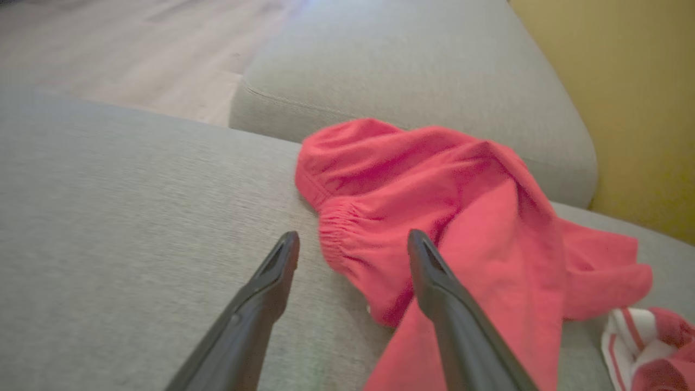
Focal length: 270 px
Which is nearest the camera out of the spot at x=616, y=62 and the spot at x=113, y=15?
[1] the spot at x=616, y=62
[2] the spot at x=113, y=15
1

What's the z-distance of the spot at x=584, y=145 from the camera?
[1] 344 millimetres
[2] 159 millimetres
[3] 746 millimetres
1

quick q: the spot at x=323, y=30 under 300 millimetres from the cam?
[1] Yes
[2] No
2

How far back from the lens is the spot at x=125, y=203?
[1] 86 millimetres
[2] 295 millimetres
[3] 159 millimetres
3

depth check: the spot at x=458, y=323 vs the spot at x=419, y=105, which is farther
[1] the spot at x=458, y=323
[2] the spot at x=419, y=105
2

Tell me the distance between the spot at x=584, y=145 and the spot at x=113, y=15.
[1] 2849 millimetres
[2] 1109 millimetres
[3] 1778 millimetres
3

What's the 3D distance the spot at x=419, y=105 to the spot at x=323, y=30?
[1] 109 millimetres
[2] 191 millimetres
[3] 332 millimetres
2

